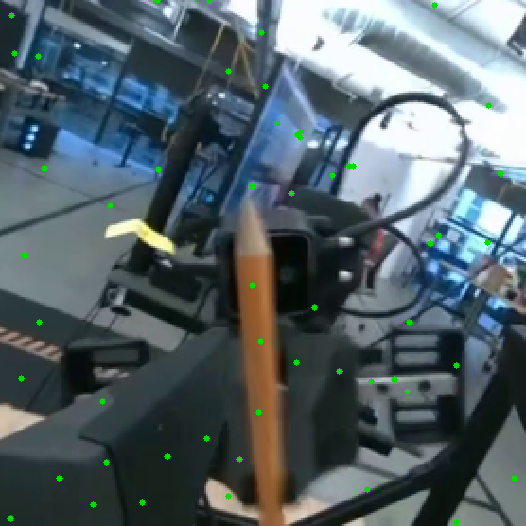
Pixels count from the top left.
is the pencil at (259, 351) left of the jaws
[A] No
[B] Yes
B
